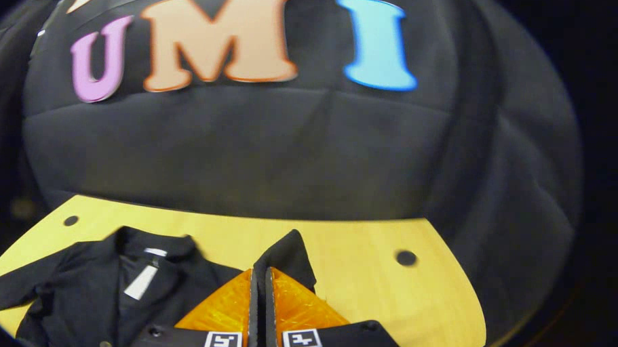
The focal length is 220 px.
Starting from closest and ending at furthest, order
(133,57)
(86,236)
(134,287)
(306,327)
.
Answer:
(306,327) → (134,287) → (86,236) → (133,57)

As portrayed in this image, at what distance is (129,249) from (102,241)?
69mm

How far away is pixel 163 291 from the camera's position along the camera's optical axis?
234mm

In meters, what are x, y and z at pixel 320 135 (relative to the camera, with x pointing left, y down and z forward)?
(-0.033, -0.112, 0.570)

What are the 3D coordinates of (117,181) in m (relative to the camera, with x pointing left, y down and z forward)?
(0.596, 0.011, 0.519)

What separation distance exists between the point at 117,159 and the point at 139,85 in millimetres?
271

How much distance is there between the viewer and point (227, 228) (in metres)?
0.451

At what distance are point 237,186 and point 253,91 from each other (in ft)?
0.946

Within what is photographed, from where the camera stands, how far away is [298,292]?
105 mm

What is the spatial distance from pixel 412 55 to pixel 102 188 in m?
1.086

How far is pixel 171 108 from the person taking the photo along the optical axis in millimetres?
487

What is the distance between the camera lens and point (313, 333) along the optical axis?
6.2cm

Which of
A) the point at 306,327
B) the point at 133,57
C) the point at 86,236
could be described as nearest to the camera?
the point at 306,327

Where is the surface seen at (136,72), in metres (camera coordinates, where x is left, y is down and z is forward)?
(0.444, -0.345, 0.423)

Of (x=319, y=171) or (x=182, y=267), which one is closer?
(x=182, y=267)

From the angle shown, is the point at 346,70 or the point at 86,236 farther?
the point at 346,70

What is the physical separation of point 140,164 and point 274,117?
420 mm

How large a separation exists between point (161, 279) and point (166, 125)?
1.474 feet

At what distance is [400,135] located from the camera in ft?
1.942

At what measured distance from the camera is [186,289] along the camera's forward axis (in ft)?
0.866

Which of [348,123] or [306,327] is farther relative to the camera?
[348,123]

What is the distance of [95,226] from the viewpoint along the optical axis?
33.6 cm

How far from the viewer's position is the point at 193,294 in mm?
258
